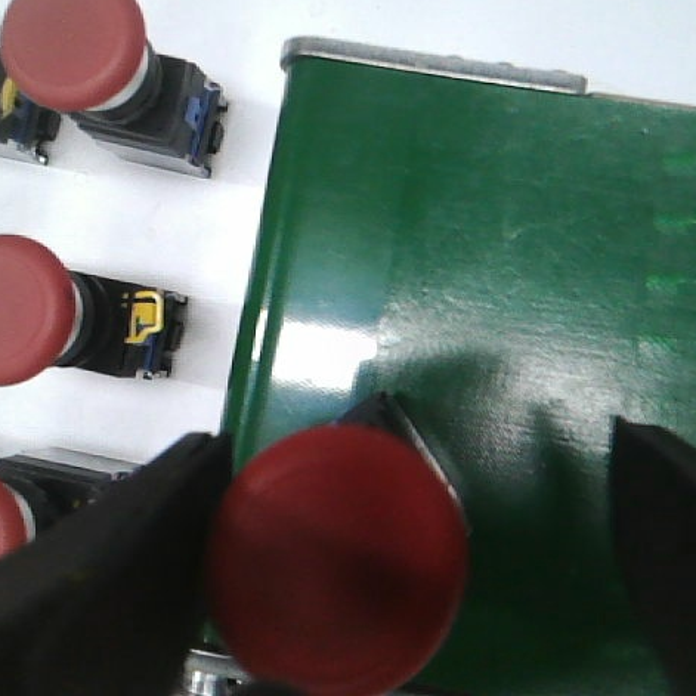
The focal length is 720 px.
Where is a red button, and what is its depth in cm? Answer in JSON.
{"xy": [339, 554], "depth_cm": 10.2}
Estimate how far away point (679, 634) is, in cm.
10.1
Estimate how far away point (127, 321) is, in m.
0.216
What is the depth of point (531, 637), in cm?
17.2
